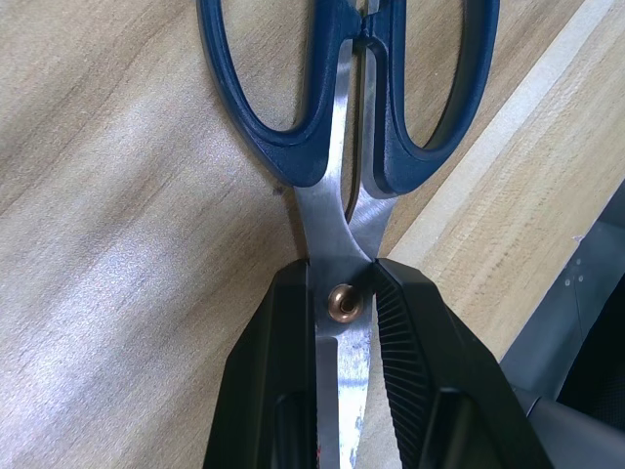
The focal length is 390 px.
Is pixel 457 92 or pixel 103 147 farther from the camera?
pixel 457 92

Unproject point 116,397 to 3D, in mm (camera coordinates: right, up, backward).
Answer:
(-46, -38, -91)

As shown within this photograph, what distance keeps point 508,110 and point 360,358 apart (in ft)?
0.308

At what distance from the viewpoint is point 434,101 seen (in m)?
0.111

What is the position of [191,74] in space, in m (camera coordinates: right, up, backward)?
(-0.027, 0.037, -0.087)

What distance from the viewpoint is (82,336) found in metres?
0.087

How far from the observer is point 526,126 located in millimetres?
129

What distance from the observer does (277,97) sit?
0.092 metres

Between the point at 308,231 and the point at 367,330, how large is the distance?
3.2 centimetres

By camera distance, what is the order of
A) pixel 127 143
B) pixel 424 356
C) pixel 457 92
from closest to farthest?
1. pixel 424 356
2. pixel 127 143
3. pixel 457 92

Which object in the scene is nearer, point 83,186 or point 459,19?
point 83,186

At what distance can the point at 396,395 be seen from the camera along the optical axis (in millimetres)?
76

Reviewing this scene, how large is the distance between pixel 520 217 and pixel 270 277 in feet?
0.294

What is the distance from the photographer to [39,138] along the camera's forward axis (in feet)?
0.262

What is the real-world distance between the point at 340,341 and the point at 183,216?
0.051 meters

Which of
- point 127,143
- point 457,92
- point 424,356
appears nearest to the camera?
point 424,356

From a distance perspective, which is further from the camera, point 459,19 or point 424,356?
point 459,19

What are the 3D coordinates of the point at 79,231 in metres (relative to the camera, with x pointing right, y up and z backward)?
(-0.051, 0.001, -0.084)

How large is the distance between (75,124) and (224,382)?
0.063 m

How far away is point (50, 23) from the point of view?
0.078m

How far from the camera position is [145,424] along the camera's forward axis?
94mm

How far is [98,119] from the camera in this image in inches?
3.26

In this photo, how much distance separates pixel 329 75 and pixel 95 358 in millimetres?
85
